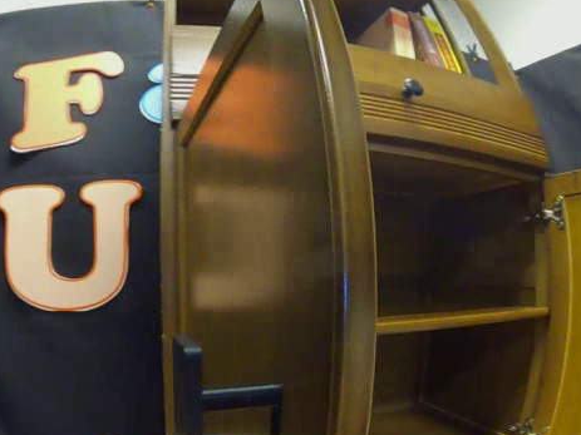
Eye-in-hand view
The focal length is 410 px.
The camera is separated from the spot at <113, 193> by 64 cm.
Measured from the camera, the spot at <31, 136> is 60 cm away.
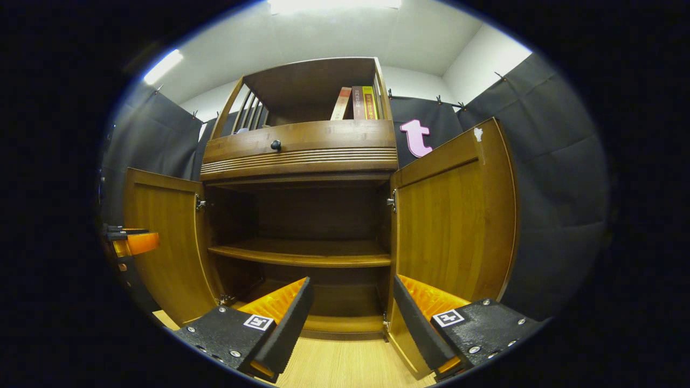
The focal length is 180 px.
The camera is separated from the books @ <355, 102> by 57 cm.
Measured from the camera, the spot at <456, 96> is 145 cm away.
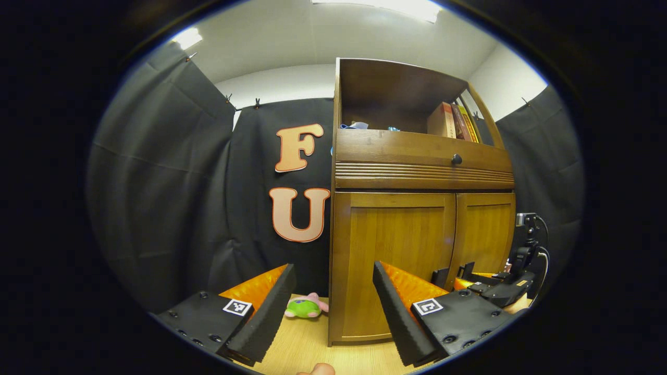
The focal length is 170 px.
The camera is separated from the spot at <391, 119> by 81 cm.
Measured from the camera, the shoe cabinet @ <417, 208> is 32 cm away.
